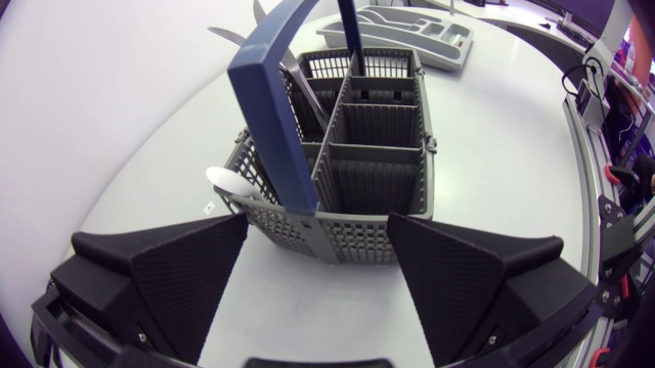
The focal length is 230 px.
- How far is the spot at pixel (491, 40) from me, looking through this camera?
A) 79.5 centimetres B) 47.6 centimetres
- B) 47.6 centimetres
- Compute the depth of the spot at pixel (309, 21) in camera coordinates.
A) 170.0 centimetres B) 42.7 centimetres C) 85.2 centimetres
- C) 85.2 centimetres
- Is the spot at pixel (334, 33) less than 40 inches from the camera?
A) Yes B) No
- A) Yes
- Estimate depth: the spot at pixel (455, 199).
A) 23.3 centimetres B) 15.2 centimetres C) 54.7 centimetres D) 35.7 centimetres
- A) 23.3 centimetres
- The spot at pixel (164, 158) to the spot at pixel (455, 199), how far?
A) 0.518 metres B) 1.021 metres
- A) 0.518 metres
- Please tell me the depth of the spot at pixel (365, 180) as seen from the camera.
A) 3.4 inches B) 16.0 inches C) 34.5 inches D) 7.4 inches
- D) 7.4 inches
